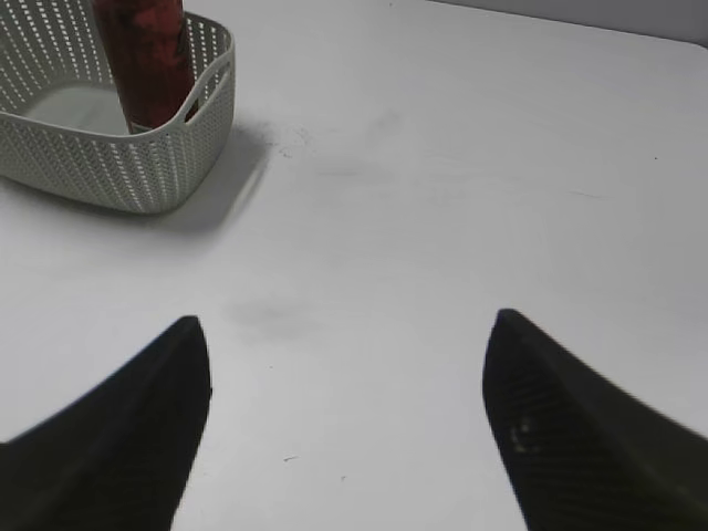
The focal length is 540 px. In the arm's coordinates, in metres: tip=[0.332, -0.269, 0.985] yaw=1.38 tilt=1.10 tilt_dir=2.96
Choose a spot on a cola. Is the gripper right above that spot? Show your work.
Cola: at (143, 55)
Going straight down, the gripper lands: below the image
Offset right in the image ≈ -0.133 m
Offset up in the image ≈ 0.269 m
Image right, in the arm's axes = (cos(yaw), sin(yaw)) = (cos(1.38), sin(1.38)) = (0.190, 0.982)
Image up, in the arm's axes = (-sin(yaw), cos(yaw)) = (-0.982, 0.190)
Move = offset right × image right + offset up × image up = -0.133 × (0.190, 0.982) + 0.269 × (-0.982, 0.190) = (-0.289, -0.079) m
Goal = tip + move = (0.332, -0.269) + (-0.289, -0.079) = (0.043, -0.348) m
Length of the move = √((-0.289)² + (-0.079)²) = 0.300 m
Lined up (within 0.02 m)? 0.300 ≥ 0.02, so no
